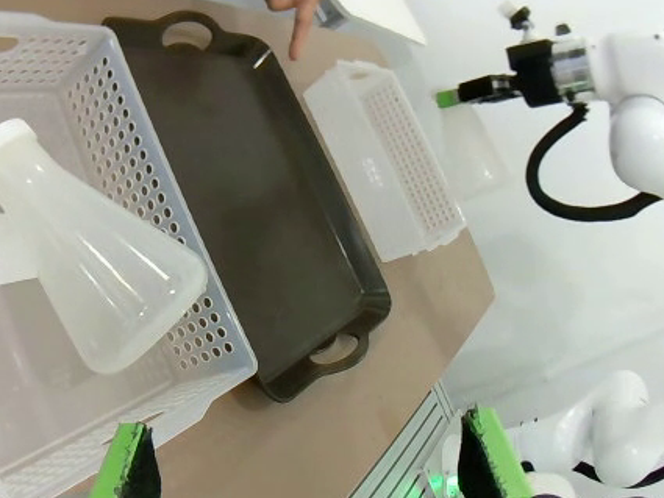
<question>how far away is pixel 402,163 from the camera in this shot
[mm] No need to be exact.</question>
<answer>About 934 mm from the camera.</answer>
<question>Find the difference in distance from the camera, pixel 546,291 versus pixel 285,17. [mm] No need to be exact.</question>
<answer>By about 751 mm.</answer>
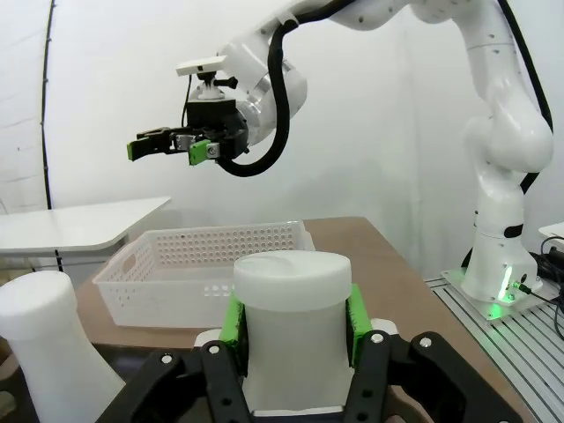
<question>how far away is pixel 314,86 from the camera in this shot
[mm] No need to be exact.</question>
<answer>About 1208 mm from the camera.</answer>
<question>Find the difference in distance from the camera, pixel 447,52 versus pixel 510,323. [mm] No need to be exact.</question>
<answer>By about 579 mm.</answer>
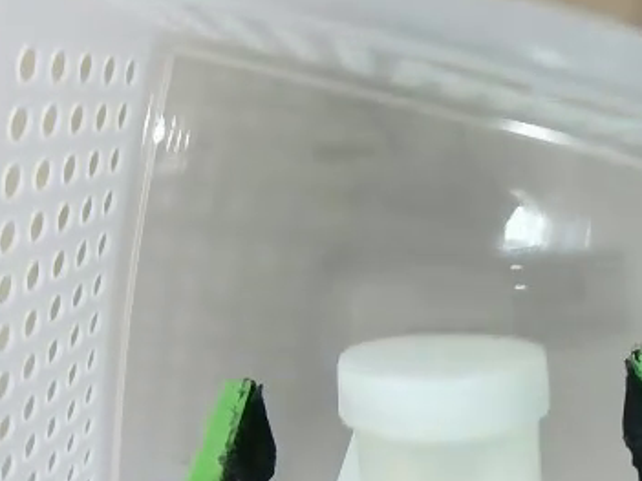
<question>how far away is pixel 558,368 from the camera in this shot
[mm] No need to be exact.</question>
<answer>About 189 mm from the camera.</answer>
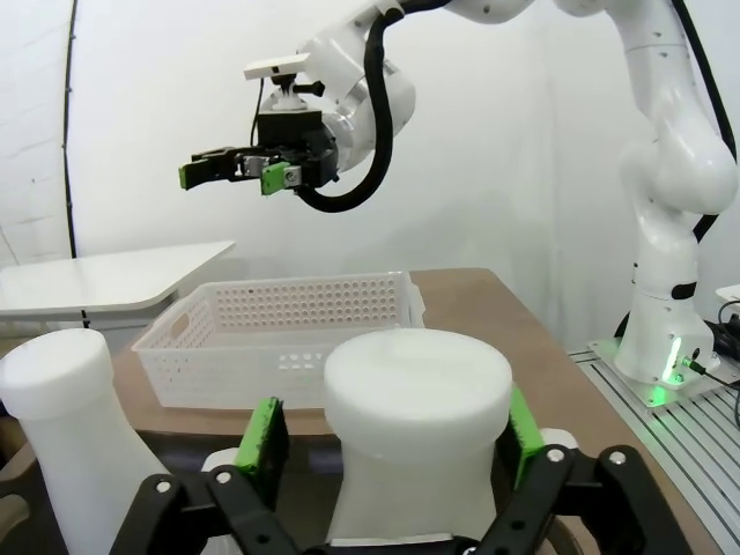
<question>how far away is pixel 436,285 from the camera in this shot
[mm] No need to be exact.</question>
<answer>About 739 mm from the camera.</answer>
